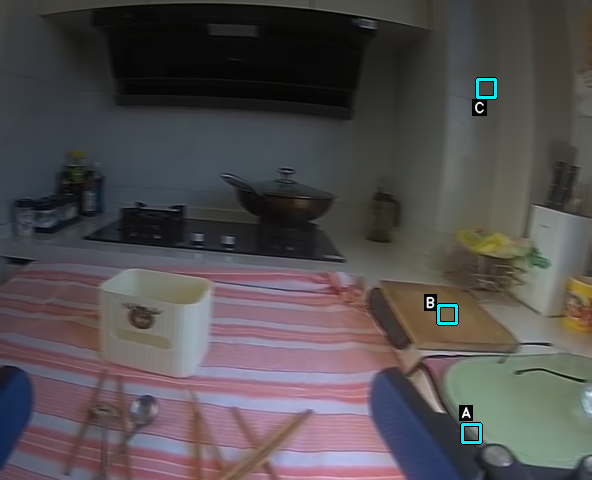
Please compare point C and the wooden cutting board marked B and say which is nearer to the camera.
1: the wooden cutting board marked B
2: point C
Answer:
1
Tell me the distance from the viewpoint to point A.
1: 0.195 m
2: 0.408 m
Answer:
2
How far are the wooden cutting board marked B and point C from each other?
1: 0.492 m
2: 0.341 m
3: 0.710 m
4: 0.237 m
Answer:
3
